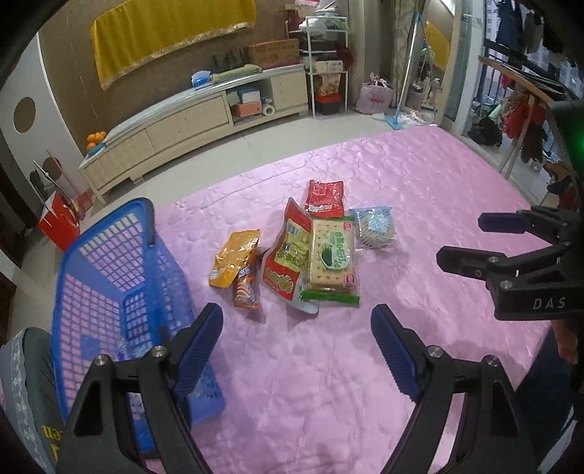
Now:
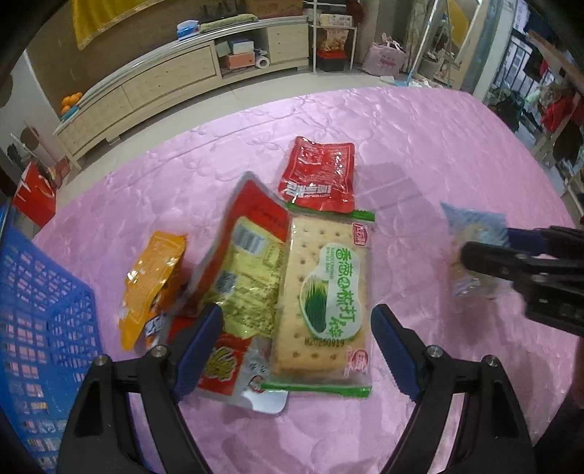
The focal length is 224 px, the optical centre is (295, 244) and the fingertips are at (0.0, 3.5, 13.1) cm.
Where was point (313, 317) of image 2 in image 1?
[326, 260]
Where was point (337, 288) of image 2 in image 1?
[336, 248]
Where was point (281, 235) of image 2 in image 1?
[307, 229]
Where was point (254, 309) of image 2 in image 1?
[300, 259]
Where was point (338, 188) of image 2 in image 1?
[335, 206]
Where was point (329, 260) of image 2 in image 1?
[332, 237]
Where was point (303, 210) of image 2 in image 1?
[317, 217]
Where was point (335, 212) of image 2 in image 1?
[334, 217]
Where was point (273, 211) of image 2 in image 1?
[303, 217]
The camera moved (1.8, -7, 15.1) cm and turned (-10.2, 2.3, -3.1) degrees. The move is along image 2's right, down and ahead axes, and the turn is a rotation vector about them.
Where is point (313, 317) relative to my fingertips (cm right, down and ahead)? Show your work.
Same point in image 1: (326, 260)
Lens distortion: small
Corrected for the turn = (326, 260) rotated by (10.2, -2.3, 3.1) degrees = (317, 221)
Shift in y = 221 − 317 = -96 px
Pixels from centre = 221 − 244 = -23 px
Depth = (focal length × move down − pixels from centre × move ahead) ÷ shift = (224 × (-7) − (-23) × 15.1) ÷ (-96) = (-1568 − (-347.3)) ÷ (-96) = -1220.7 ÷ (-96) = 12.7 cm
Right of the camera ≈ 1.1 cm
Down from the camera ≈ 4.3 cm
Offset = (right, down, depth) − fingertips = (1.1, 4.3, 12.7) − (0.0, 3.5, 13.1) = (1.1, 0.8, -0.4) cm
Between the fingers? yes
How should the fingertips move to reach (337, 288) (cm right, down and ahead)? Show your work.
Same point in image 1: (336, 248)
Lens distortion: small
Corrected for the turn = (336, 248) rotated by (10.2, -2.3, 3.1) degrees = (328, 210)
Shift in y = 210 − 288 = -78 px
Pixels from centre = 210 − 244 = -34 px
Depth = (focal length × move down − pixels from centre × move ahead) ÷ shift = (224 × (-7) − (-34) × 15.1) ÷ (-78) = (-1568 − (-513.4)) ÷ (-78) = -1054.6 ÷ (-78) = 13.5 cm
Right of the camera = (x − centre x) × depth ÷ focal length = (337 − 295) × 13.5 ÷ 224 = 2.5 cm
Down from the camera = (y − centre y) × depth ÷ focal length = (288 − 244) × 13.5 ÷ 224 = 2.7 cm
Offset = (right, down, depth) − fingertips = (2.5, 2.7, 13.5) − (0.0, 3.5, 13.1) = (2.5, -0.8, 0.4) cm
Between the fingers? maybe
